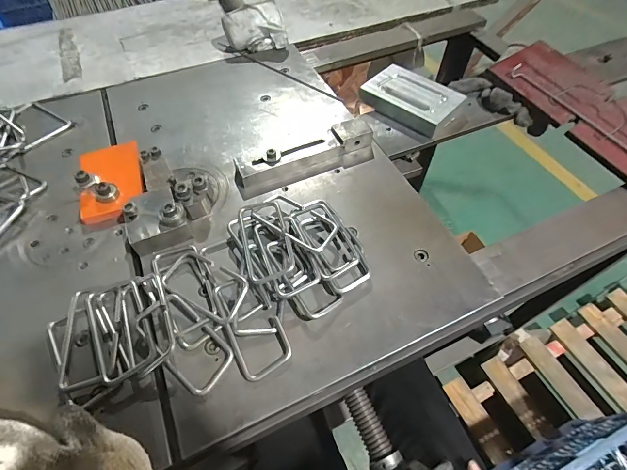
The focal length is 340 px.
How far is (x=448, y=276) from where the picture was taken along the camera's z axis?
389mm

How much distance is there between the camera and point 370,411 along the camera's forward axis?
47.6 centimetres

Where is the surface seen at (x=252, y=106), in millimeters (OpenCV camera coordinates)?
(-101, -212, 566)

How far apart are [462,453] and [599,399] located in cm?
91.1

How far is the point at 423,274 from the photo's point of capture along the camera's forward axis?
1.287 feet

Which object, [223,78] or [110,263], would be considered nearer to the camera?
[110,263]

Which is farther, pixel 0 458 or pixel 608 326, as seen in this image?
pixel 608 326

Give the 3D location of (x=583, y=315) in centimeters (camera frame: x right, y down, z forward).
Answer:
(93.1, 27.7, 118.3)

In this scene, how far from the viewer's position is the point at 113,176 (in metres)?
0.47

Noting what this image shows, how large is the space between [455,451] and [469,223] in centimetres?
124.9

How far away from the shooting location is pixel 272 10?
64.4 centimetres

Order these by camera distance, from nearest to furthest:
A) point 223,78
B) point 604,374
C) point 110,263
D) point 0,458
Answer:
point 0,458 → point 110,263 → point 223,78 → point 604,374

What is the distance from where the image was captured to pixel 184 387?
0.32 meters

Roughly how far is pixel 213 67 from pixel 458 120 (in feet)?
1.47

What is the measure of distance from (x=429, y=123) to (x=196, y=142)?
35.0 cm

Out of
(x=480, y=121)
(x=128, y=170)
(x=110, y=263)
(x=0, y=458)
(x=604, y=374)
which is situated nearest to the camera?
(x=0, y=458)

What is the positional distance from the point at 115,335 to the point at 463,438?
52.7 centimetres

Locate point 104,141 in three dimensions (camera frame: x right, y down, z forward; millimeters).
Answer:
(-318, -143, 522)

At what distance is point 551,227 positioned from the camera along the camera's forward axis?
1.560 ft

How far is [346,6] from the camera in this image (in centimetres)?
80.2

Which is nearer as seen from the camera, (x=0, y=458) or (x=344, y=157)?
(x=0, y=458)

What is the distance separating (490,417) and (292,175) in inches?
37.59

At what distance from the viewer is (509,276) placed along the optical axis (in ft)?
1.33
